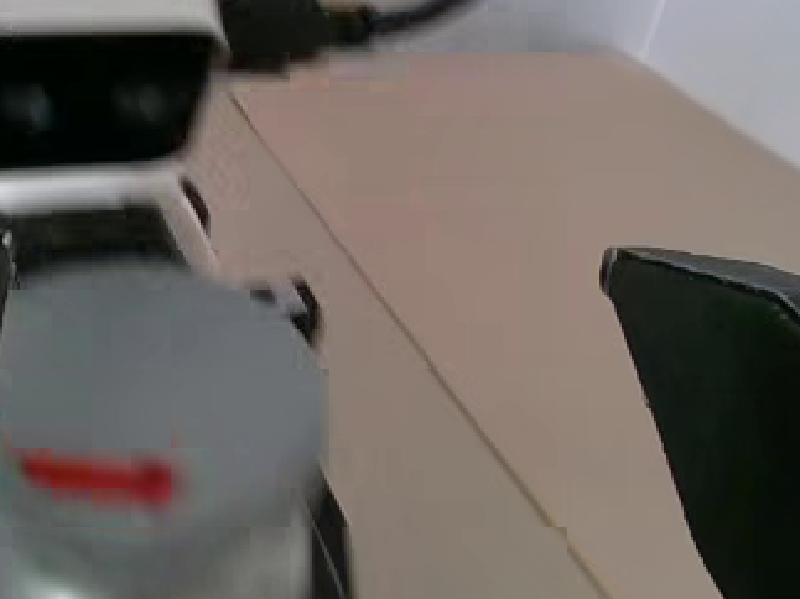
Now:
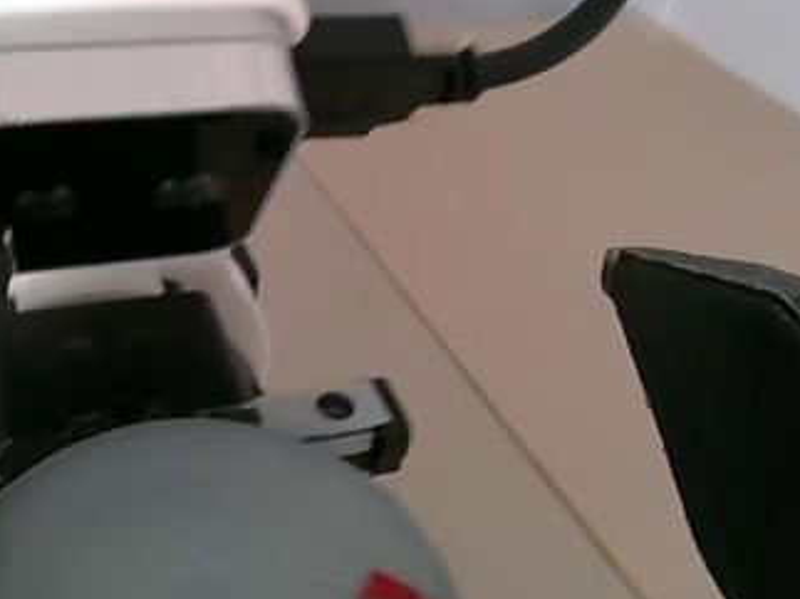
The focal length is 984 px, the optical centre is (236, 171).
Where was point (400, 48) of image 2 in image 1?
[309, 3]
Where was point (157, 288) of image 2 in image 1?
[118, 203]
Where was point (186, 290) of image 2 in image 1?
[143, 206]
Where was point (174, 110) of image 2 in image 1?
[130, 22]
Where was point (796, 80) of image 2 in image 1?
[765, 115]
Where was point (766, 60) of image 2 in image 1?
[737, 96]
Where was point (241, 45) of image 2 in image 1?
out of view
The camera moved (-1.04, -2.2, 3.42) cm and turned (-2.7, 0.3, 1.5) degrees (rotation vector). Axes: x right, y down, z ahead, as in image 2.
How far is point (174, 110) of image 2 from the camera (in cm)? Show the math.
Match in image 1: (130, 22)
Lens distortion: small
Corrected for the turn = (130, 22) rotated by (2.7, -0.3, -1.5) degrees = (119, -23)
Shift in y = -23 - 110 = -133 px
Pixels from centre = -23 - 171 = -194 px
Depth = (focal length * move down - pixels from centre * move ahead) / shift = (984 * (-2.2) - (-194) * 3.42) / (-133) = (-2164.8 - (-663.48)) / (-133) = -1501.32 / (-133) = 11.3 cm
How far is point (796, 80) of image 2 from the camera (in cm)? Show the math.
Match in image 1: (765, 115)
Lens distortion: small
Corrected for the turn = (765, 115) rotated by (2.7, -0.3, -1.5) degrees = (758, 55)
Shift in x = 758 - 796 = -38 px
Pixels from centre = 758 - 236 = 522 px
Depth = (focal length * move right - pixels from centre * move ahead) / shift = (984 * (-1.04) - 522 * 3.42) / (-38) = (-1023.36 - 1785.24) / (-38) = -2808.6 / (-38) = 73.9 cm
